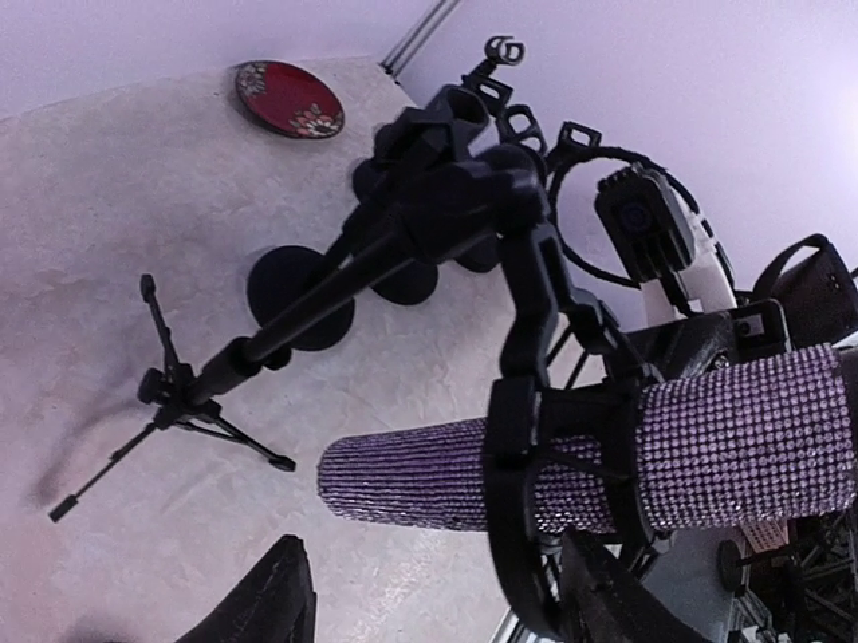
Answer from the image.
> Which one, up or down in the camera frame, makes the tool point straight at the microphone at (748,442)?
Up.
> How much left-right adjustment before the fingers are lined up with the microphone at (748,442) in inches? Round it.
Right: 3 inches.
